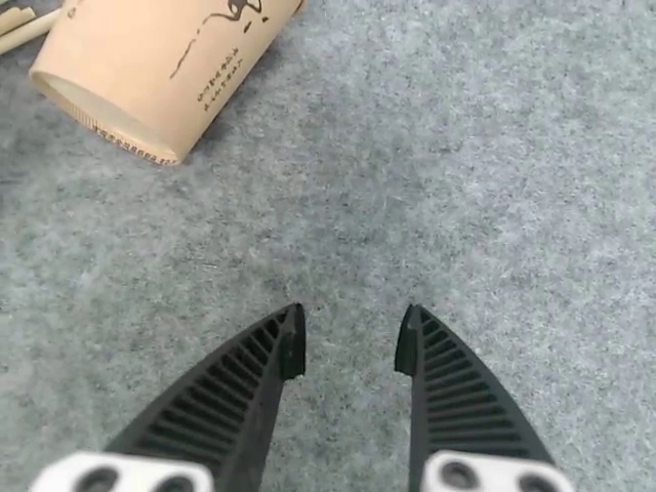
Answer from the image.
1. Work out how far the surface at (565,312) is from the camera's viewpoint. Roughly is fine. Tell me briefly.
About 0.18 m from the camera.
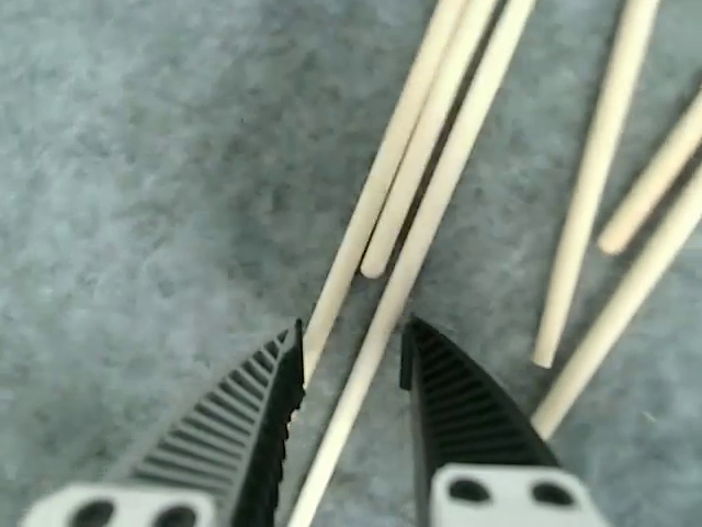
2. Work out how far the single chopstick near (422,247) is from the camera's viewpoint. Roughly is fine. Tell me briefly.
About 0.12 m from the camera.
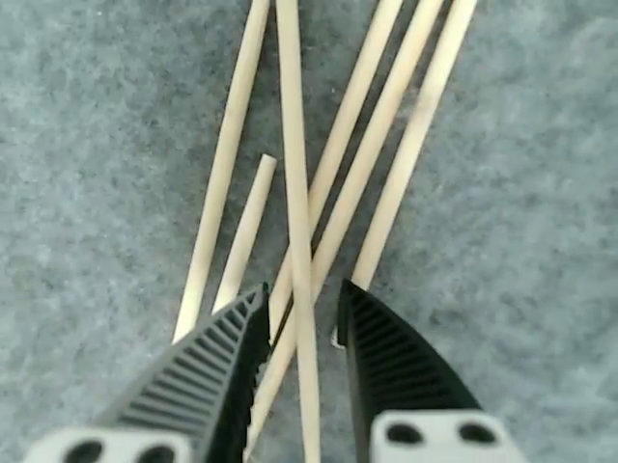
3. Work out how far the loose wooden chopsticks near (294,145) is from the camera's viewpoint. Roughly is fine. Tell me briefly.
About 0.12 m from the camera.
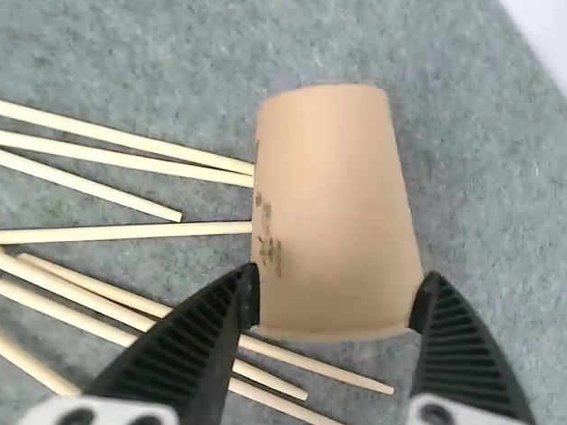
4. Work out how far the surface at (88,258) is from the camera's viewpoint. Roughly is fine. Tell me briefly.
About 0.18 m from the camera.
